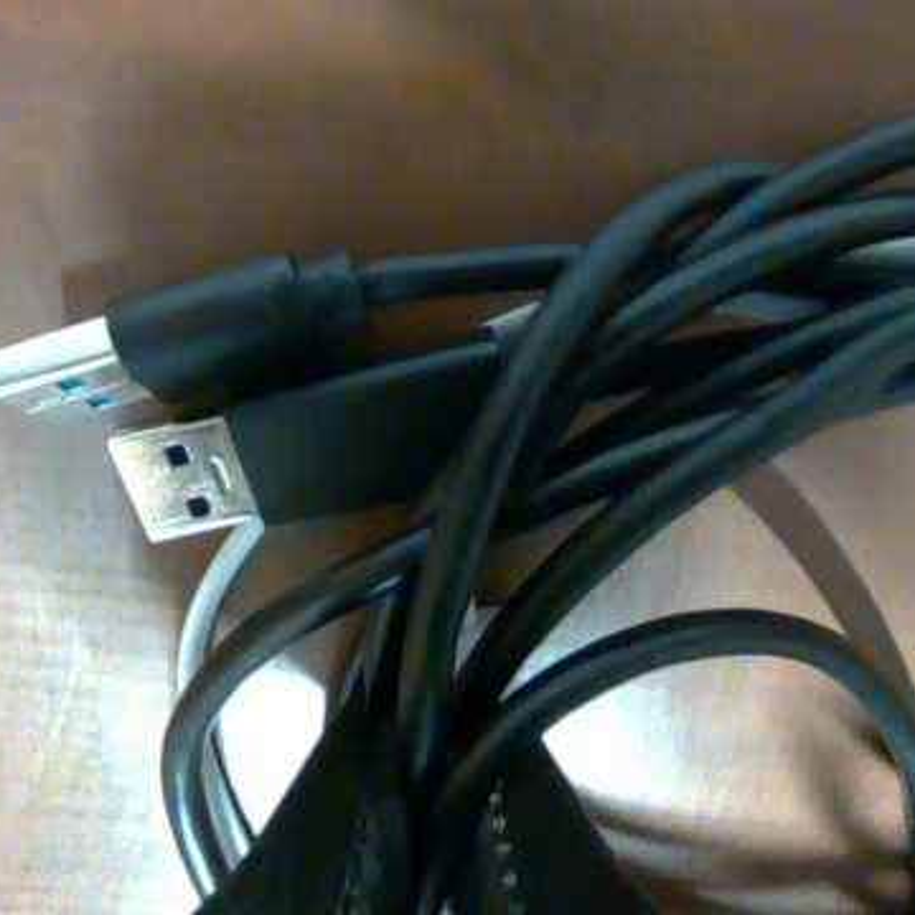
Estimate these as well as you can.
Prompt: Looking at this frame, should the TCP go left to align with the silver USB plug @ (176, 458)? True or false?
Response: true

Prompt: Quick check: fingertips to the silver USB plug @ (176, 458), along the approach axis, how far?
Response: about 0.8 centimeters

